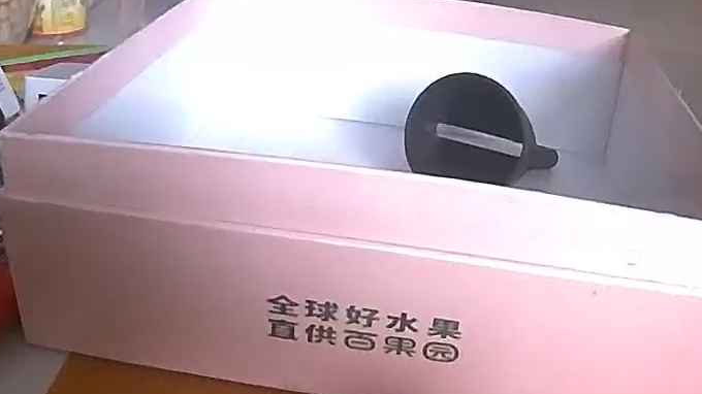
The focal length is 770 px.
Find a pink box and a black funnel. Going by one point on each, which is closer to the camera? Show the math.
Pink box: at (390, 313), depth ≈ 19.0 cm
Black funnel: at (466, 128), depth ≈ 28.4 cm
Depths: 19.0 < 28.4
Closer: pink box
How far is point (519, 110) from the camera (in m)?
0.279
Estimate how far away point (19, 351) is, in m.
0.219
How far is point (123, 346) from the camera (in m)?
0.213
